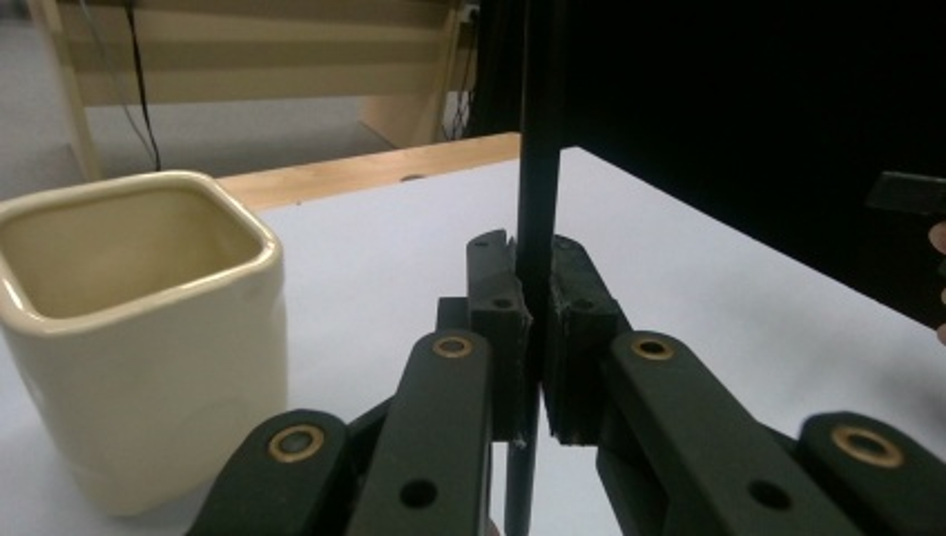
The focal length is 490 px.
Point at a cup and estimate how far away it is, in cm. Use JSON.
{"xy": [143, 304], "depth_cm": 14.4}
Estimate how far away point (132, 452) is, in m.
0.167
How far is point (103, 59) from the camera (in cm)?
120.1
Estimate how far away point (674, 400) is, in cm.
6.3
